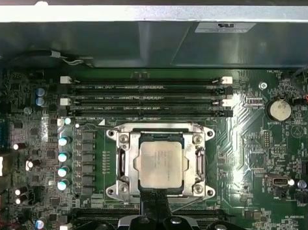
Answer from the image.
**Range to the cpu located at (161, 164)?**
0.241 m

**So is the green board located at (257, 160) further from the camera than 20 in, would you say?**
No

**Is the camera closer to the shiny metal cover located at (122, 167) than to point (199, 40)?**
No

